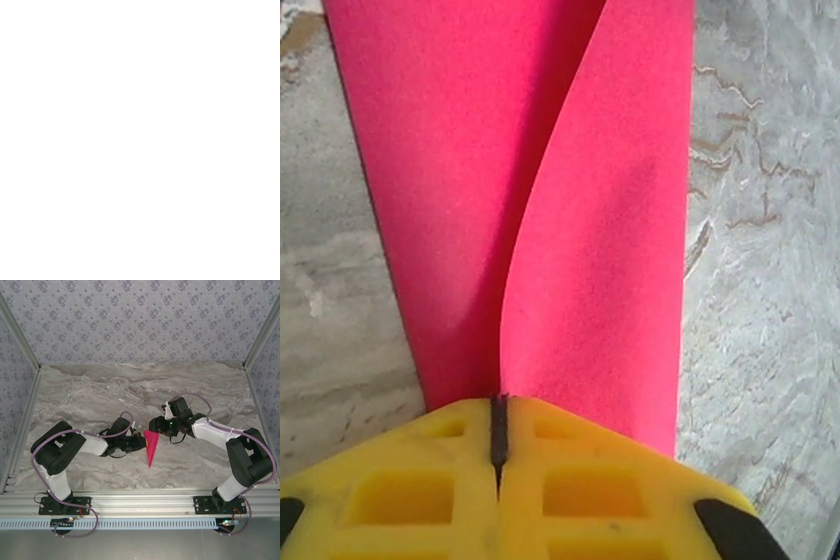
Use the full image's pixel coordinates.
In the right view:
Please report the distance between the fingertips and the paper plane @ (497,138).
(A) 21 mm (B) 44 mm
B
